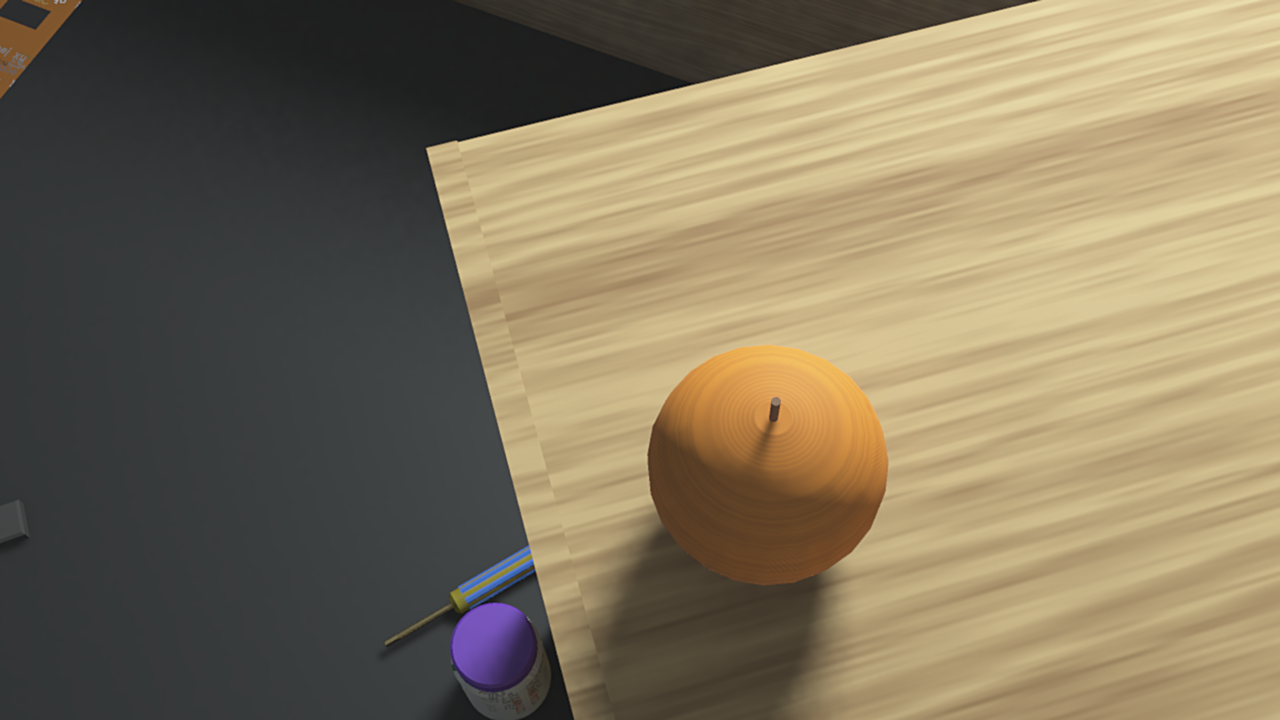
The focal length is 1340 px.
camera to the screwdriver at [479, 589] distance pls
No need to be exact. 98 centimetres
i need the depth for the jar at [500, 661]
No need to be exact. 87 centimetres
Q: distance between the screwdriver at [479, 589] and the jar at [500, 661]? No need to be exact. 11 centimetres
How much distance separates the camera from the spot at [254, 56]? No need to be exact. 123 centimetres
From the camera's point of view, which is nearer: the spot at [186, 139] or the spot at [405, 702]? the spot at [405, 702]
